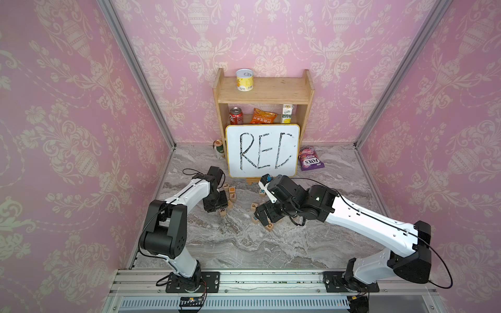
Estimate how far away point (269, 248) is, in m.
0.839
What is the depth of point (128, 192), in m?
0.854
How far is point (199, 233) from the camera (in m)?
0.881
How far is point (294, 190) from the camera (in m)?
0.519
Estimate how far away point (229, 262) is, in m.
0.805
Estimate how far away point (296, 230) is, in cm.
88.8
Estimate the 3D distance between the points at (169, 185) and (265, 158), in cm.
53.7
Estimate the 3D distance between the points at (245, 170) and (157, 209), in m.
0.547
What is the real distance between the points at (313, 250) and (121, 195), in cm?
84.2
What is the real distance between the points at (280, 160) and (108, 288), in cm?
87.6
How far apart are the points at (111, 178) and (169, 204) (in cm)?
42.6
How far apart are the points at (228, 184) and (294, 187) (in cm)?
56.0
